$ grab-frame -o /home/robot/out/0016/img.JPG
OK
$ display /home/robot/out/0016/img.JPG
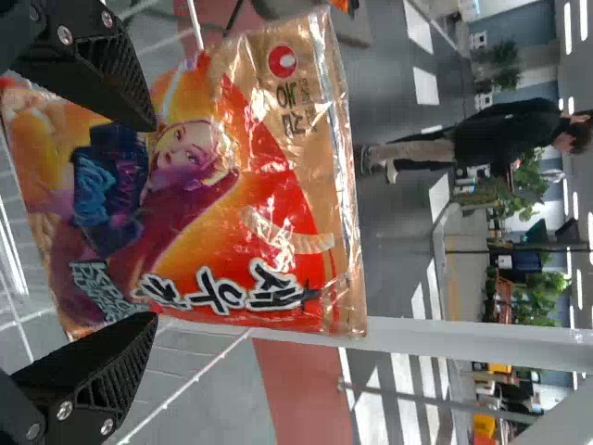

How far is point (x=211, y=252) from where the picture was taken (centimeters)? 18.0 centimeters
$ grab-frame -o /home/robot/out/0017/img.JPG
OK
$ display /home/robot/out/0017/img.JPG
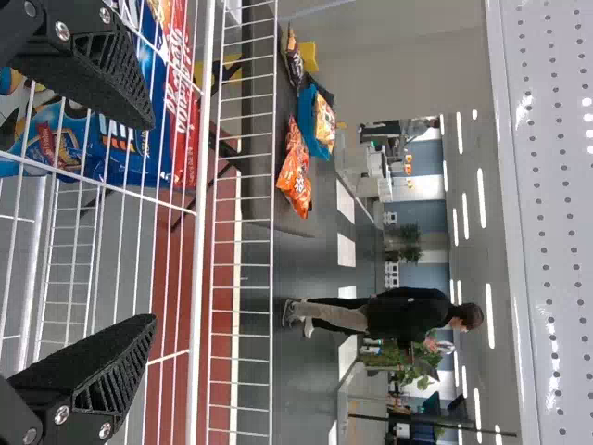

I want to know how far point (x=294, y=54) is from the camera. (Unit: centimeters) 132.4 centimeters
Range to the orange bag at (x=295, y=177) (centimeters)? 125.8 centimeters
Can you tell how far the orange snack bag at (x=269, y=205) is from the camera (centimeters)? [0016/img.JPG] 18.1 centimeters
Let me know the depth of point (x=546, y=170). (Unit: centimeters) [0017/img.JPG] 35.4 centimeters
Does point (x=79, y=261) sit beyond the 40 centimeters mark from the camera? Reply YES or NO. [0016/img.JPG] NO
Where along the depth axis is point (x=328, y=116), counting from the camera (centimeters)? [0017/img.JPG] 153.0 centimeters
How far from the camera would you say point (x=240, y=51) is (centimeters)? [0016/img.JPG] 17.5 centimeters
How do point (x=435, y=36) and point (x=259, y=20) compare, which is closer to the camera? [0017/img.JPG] point (x=259, y=20)
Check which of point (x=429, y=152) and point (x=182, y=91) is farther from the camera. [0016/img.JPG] point (x=429, y=152)
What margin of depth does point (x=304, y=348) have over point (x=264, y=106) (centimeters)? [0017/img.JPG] 272.8 centimeters
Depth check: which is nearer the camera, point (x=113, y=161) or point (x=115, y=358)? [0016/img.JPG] point (x=115, y=358)
